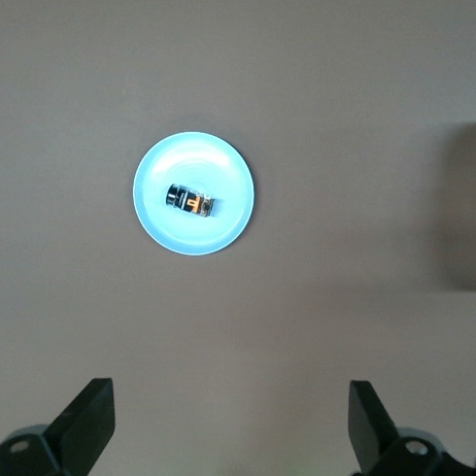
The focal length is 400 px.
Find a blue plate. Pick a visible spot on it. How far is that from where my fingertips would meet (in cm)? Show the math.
Where the fingertips would meet: at (231, 402), depth ~ 16.4 cm
Blue plate: at (199, 162), depth ~ 60.7 cm
Forward = object depth - fingertip depth = 60.7 - 16.4 = 44.3 cm
Right of the fingertips ~ -7.7 cm
Down from the fingertips ~ -19.8 cm
Total distance = sqrt(forward**2 + right**2 + down**2) = sqrt(44.3**2 + (-7.7)**2 + (-19.8)**2) = 49.1 cm
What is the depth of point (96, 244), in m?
0.643
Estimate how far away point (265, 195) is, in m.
0.617
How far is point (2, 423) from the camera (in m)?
0.704
